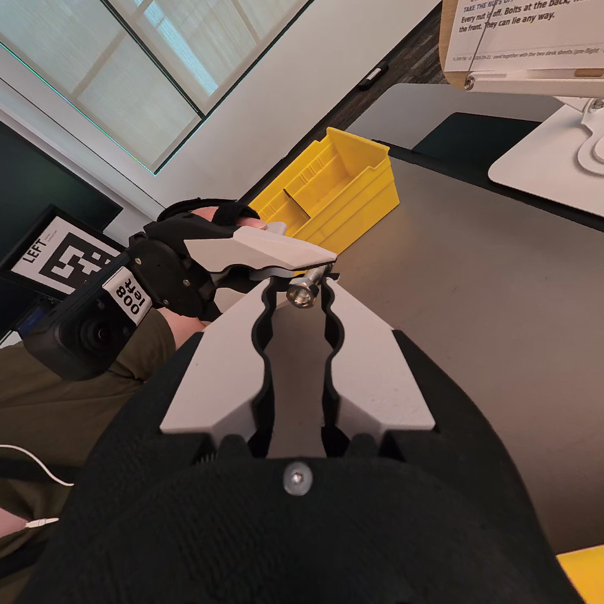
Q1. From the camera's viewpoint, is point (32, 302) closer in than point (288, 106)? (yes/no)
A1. yes

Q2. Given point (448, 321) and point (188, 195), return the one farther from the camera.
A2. point (188, 195)

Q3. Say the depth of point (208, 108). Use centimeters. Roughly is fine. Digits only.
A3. 230

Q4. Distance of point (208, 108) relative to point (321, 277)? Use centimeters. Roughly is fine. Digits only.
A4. 290

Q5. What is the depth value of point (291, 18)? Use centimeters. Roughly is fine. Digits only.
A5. 213

